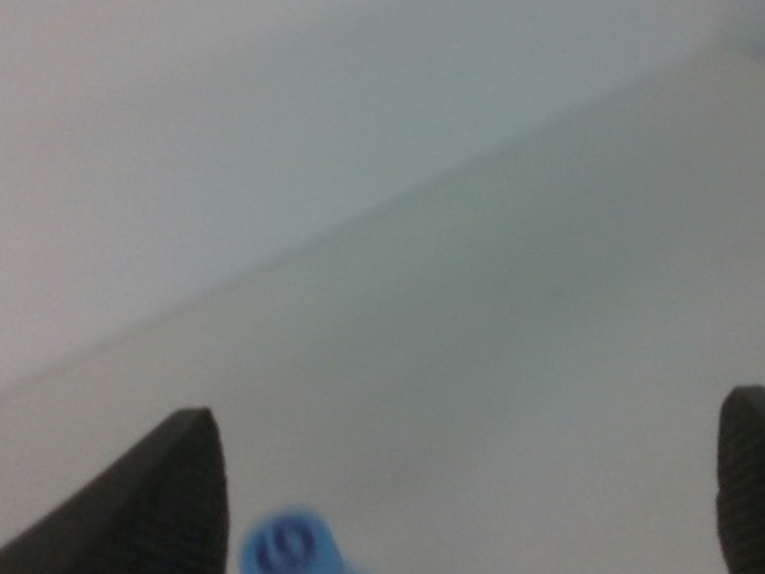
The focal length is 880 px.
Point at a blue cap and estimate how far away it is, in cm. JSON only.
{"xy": [291, 557], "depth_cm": 28.6}
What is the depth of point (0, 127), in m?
0.508
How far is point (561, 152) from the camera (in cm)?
77.9
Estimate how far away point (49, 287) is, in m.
0.574
